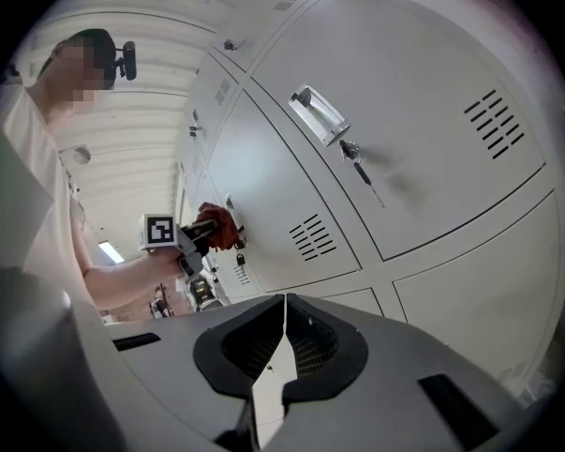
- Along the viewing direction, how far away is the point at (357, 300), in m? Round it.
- 0.19 m.
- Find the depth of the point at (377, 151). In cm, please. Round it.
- 13 cm.
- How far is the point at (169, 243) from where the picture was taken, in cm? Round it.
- 23 cm.
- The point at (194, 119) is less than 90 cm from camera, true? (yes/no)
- Yes.
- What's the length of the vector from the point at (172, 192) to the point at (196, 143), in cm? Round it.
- 220 cm.
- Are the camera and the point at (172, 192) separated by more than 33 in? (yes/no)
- Yes.
